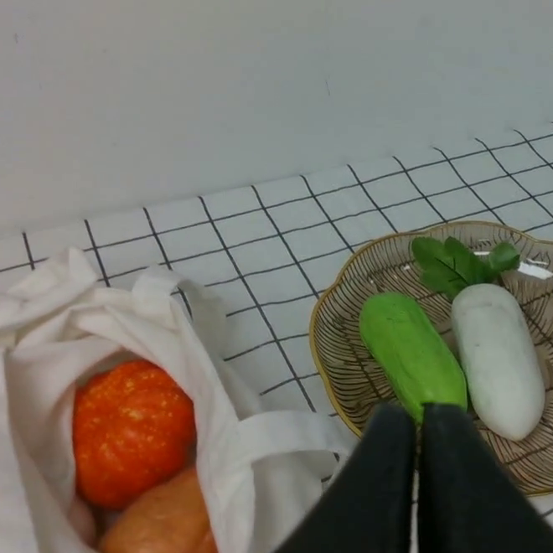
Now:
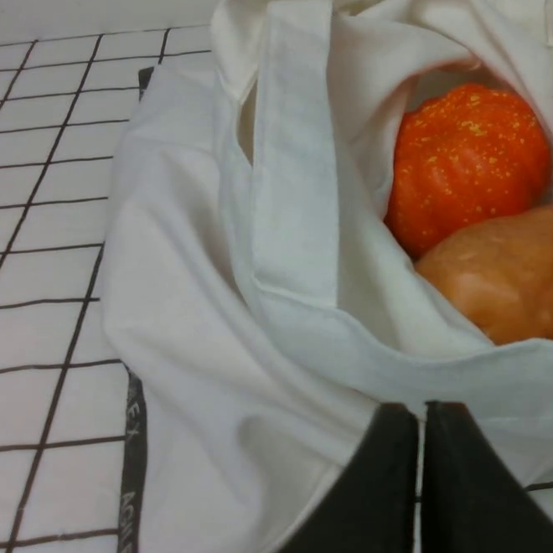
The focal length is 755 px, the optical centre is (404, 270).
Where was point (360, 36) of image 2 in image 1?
[29, 362]
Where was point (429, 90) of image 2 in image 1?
[92, 375]
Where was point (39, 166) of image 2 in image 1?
out of view
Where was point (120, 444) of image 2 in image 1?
out of view
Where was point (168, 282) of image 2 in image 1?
out of view
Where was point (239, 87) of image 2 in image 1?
out of view
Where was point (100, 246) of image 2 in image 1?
out of view
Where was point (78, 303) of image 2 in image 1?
out of view
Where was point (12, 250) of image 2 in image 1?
out of view
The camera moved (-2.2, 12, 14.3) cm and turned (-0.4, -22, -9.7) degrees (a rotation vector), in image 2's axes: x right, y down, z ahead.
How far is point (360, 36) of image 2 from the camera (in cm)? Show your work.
Same point in image 1: (29, 362)
Lens distortion: small
With the camera's turn undone = (29, 362) rotated by (0.4, 22, 9.7) degrees = (336, 313)
Shift in y = 313 - 36 = 277 px
Pixels from centre = 313 - 270 = 43 px
Depth = (focal length * move down - pixels from centre * move ahead) / shift = (755 * 12 - 43 * 14.3) / 277 = (9060 - 614.9) / 277 = 8445.1 / 277 = 30.5 cm
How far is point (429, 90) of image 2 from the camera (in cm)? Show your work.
Same point in image 1: (92, 375)
Lens distortion: small
With the camera's turn undone = (92, 375) rotated by (0.4, 22, 9.7) degrees = (385, 335)
Shift in y = 335 - 90 = 245 px
Pixels from centre = 335 - 270 = 65 px
Depth = (focal length * move down - pixels from centre * move ahead) / shift = (755 * 12 - 65 * 14.3) / 245 = (9060 - 929.5) / 245 = 8130.5 / 245 = 33.2 cm
